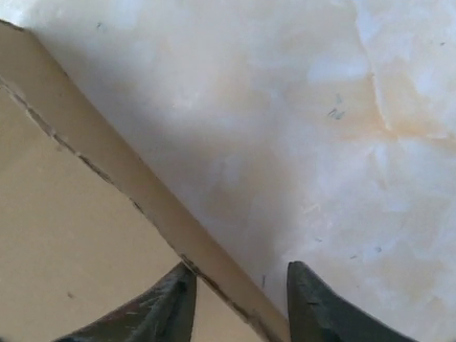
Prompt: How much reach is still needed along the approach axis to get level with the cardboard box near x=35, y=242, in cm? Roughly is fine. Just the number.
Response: 3

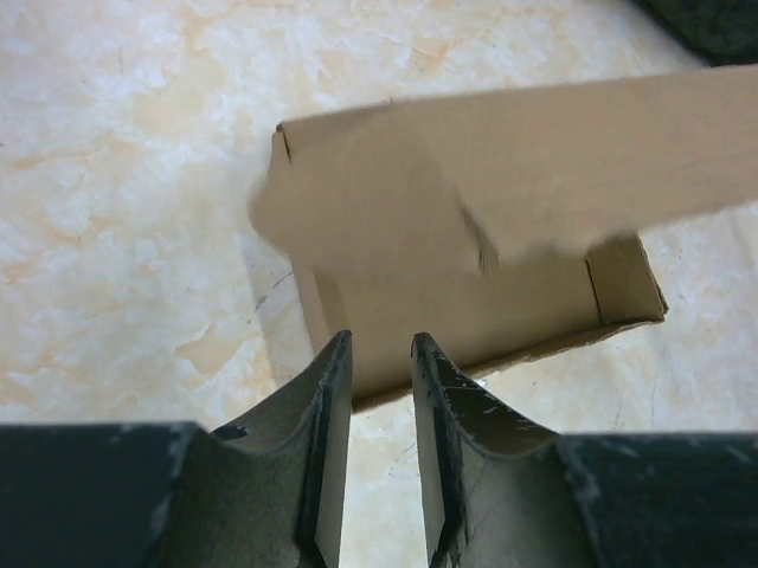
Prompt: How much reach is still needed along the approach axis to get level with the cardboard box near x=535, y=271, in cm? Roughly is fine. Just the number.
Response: 17

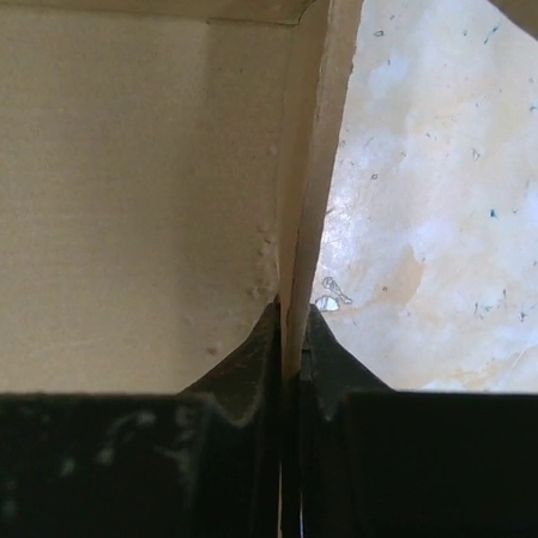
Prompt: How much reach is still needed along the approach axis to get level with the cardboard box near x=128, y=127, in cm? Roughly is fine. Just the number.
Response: 3

